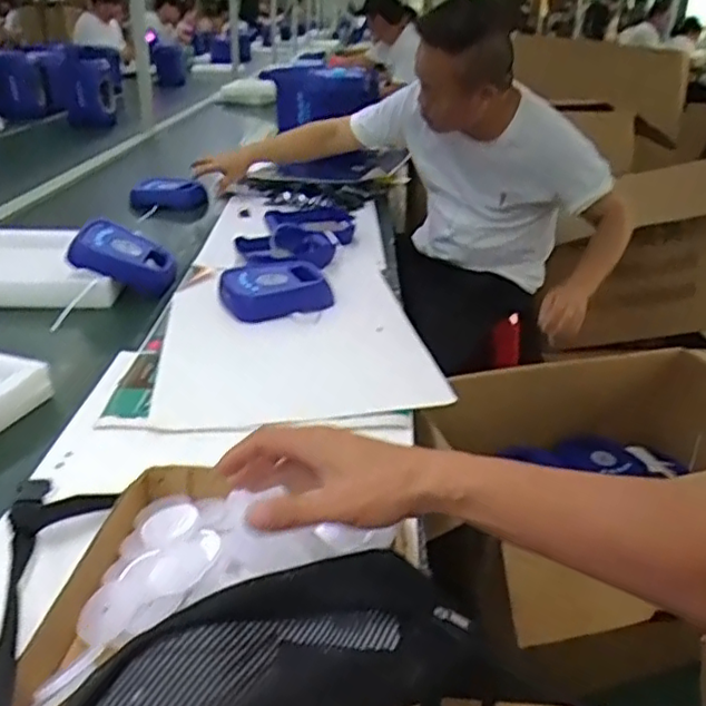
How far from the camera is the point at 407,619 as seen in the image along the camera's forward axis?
18.14 inches

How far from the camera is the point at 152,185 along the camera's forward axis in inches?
62.91

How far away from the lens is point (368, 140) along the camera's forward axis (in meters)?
1.587

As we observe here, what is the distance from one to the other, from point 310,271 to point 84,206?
3.998ft

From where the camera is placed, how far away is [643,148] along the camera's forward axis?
2.049 meters

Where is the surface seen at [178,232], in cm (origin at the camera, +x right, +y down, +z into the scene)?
(-41.9, -29.0, 165.1)

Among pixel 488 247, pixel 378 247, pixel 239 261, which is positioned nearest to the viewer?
pixel 239 261

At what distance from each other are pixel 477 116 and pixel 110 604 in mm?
1094

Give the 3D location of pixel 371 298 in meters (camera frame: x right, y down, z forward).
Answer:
(0.031, -0.090, 1.144)

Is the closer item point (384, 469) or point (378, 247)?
point (384, 469)

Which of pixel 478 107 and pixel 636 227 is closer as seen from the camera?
pixel 478 107

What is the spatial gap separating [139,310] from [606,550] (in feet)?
2.985

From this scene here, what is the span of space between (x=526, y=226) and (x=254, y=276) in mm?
668

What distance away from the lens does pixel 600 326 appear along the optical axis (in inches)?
68.87

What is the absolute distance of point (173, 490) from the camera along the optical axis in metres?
0.652

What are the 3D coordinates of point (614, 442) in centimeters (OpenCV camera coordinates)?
(55.6, 19.1, 146.3)

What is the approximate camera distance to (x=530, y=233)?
1497mm

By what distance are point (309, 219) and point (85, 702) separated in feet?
3.462

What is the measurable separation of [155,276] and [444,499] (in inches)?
32.24

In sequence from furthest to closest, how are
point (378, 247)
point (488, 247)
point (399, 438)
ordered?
1. point (488, 247)
2. point (378, 247)
3. point (399, 438)

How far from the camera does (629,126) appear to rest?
76.83 inches

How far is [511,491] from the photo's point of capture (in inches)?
18.66

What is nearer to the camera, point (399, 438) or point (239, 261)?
point (399, 438)
